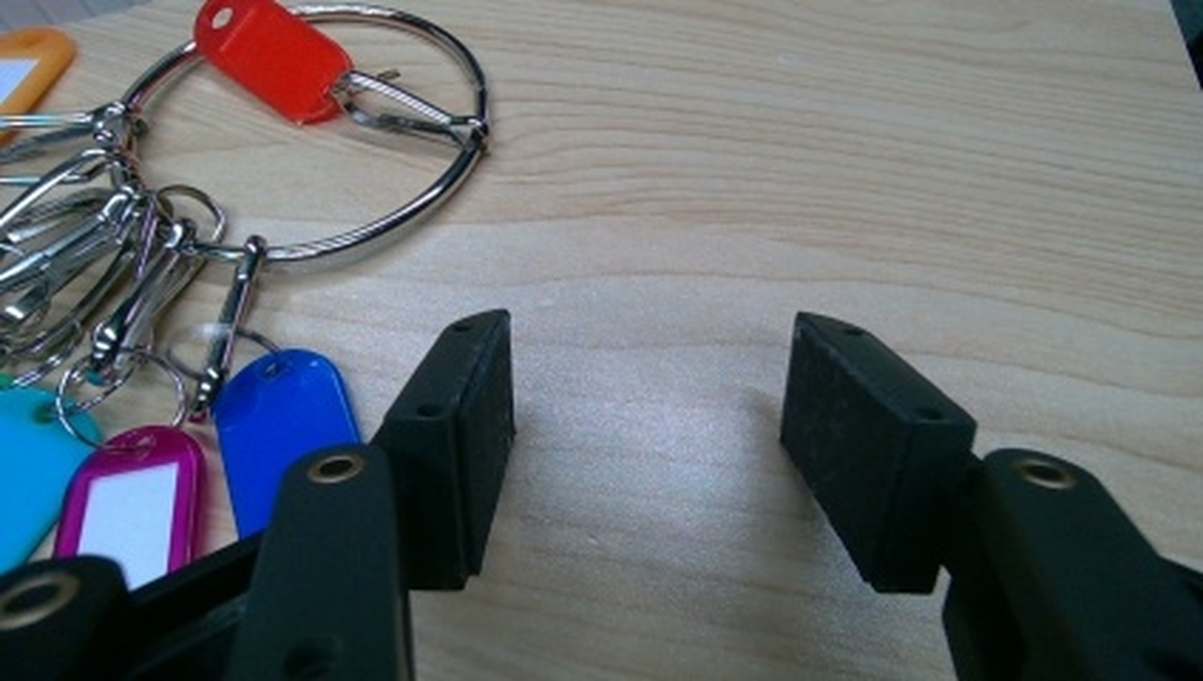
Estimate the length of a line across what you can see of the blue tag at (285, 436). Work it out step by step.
True size ≈ 2.2 cm
Opposite edges: (222, 455), (353, 417)
Size in pixels = √((353 − 222)² + (455 − 417)²) = 136 px
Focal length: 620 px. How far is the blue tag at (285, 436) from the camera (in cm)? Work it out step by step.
Distance = focal length × true size / size in pixels = 620 × 2.2 / 136 = 10.0 cm
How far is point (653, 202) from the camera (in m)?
0.137
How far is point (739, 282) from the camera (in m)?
0.127
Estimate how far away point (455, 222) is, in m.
0.133
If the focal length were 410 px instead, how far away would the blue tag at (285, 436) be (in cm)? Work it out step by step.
Distance = focal length × true size / size in pixels = 410 × 2.2 / 136 = 6.6 cm
